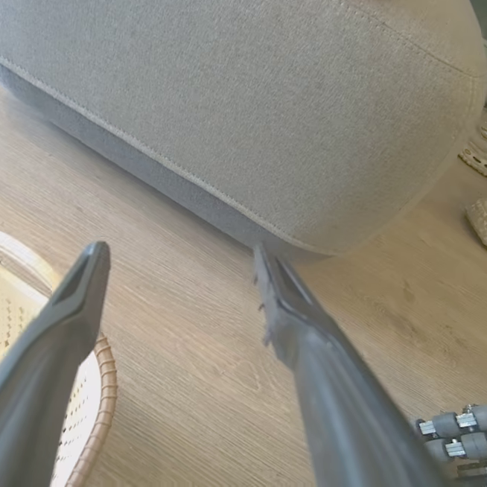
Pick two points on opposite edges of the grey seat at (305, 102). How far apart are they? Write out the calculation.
Actual size: about 49.5 cm
Edges: (25, 102), (483, 102)
Size in pixels = 483 - 25 = 458 px
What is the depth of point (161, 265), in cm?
47.5
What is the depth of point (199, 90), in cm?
34.7
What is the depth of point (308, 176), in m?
0.347
